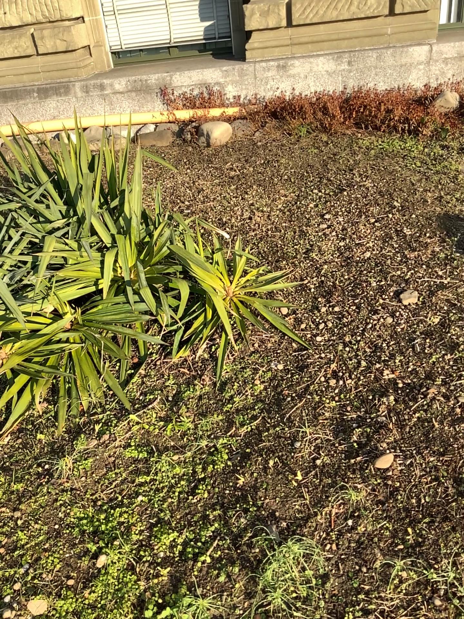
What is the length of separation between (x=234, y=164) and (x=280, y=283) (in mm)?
2203

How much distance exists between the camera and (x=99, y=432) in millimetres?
1854

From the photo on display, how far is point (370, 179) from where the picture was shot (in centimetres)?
373

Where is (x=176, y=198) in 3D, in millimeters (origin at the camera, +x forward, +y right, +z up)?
(3680, -392, 752)

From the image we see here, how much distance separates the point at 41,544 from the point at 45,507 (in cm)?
12

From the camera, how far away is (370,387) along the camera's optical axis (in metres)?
1.86

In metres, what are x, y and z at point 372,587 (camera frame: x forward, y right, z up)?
(1.30, 0.36, -0.73)

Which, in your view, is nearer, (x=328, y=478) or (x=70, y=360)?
(x=328, y=478)

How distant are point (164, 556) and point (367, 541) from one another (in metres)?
0.56

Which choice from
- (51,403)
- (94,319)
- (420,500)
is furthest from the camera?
(94,319)

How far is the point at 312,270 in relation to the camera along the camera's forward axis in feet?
8.69

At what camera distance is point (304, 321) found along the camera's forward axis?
7.40ft

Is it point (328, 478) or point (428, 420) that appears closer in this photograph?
point (328, 478)

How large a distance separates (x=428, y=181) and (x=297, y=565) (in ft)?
9.95

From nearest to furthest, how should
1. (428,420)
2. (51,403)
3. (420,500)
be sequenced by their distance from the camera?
(420,500), (428,420), (51,403)

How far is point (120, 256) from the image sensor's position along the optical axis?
2.24 m

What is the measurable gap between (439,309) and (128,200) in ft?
4.76

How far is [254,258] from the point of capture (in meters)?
2.74

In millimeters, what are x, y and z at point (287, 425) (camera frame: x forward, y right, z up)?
(1762, 195, -423)

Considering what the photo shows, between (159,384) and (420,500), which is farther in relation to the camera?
(159,384)

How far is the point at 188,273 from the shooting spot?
2287mm

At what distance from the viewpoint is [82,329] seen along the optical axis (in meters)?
2.14

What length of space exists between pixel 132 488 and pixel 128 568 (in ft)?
0.86
